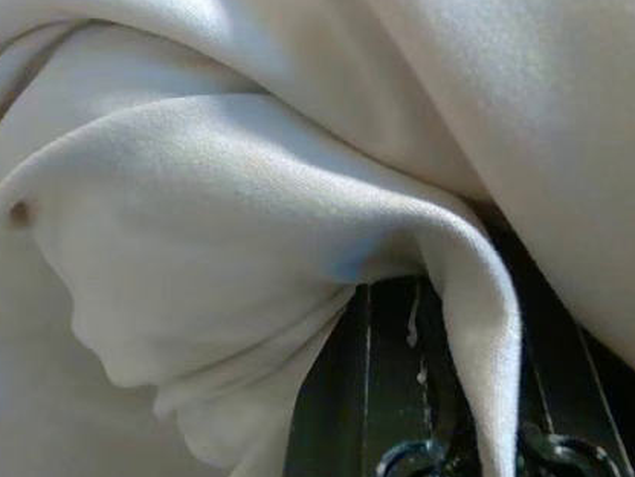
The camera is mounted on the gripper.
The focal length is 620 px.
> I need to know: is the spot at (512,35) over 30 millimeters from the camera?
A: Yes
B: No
A
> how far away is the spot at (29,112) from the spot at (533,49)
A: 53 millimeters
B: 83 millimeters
B
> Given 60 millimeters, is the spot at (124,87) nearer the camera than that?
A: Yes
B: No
B
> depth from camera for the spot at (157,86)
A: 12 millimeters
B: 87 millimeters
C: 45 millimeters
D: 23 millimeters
B
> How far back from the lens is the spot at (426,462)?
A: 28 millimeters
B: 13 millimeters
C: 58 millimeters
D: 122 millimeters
C
